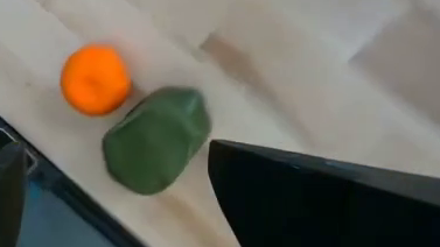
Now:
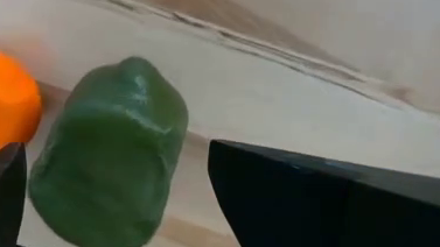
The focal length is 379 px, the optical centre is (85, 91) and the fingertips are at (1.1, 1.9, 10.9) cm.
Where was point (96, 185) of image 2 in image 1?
[146, 147]
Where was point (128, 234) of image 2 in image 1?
[152, 183]
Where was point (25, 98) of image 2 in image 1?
[122, 86]
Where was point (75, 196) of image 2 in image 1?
[132, 148]
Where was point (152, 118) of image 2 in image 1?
[192, 123]
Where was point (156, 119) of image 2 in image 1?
[194, 125]
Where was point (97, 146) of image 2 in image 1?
[156, 127]
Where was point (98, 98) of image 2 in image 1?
[166, 103]
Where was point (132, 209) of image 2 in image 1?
[161, 167]
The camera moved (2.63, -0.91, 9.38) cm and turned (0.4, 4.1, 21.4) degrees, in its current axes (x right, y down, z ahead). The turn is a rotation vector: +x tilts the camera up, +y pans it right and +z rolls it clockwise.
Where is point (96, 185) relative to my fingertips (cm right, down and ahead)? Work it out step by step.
In image 1: (146, 147)
Lens distortion: small
With the camera's turn undone = (146, 147) rotated by (-0.4, -4.1, -21.4) degrees = (136, 128)
Parallax in y = 128 − 185 = -57 px
Pixels from centre = 128 − 91 = 37 px
Depth = (focal length × move down − pixels from centre × move ahead) ÷ parallax = (379 × (-0.91) − 37 × 9.38) ÷ (-57) = (-344.89 − 347.06) ÷ (-57) = -691.95 ÷ (-57) = 12.1 cm
Right of the camera = (x − centre x) × depth ÷ focal length = (96 − 85) × 12.1 ÷ 379 = 0.4 cm
Down from the camera = (y − centre y) × depth ÷ focal length = (185 − 91) × 12.1 ÷ 379 = 3.0 cm
Offset = (right, down, depth) − fingertips = (0.4, 3.0, 12.1) − (1.1, 1.9, 10.9) = (-0.7, 1.1, 1.2) cm
Between the fingers? maybe
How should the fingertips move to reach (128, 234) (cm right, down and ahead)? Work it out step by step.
In image 1: (152, 183)
Lens distortion: small
With the camera's turn undone = (152, 183) rotated by (-0.4, -4.1, -21.4) degrees = (154, 159)
Parallax in y = 159 − 234 = -75 px
Pixels from centre = 159 − 91 = 68 px
Depth = (focal length × move down − pixels from centre × move ahead) ÷ parallax = (379 × (-0.91) − 68 × 9.38) ÷ (-75) = (-344.89 − 637.84) ÷ (-75) = -982.73 ÷ (-75) = 13.1 cm
Right of the camera = (x − centre x) × depth ÷ focal length = (128 − 85) × 13.1 ÷ 379 = 1.5 cm
Down from the camera = (y − centre y) × depth ÷ focal length = (234 − 91) × 13.1 ÷ 379 = 4.9 cm
Offset = (right, down, depth) − fingertips = (1.5, 4.9, 13.1) − (1.1, 1.9, 10.9) = (0.4, 3.0, 2.2) cm
Between the fingers? no
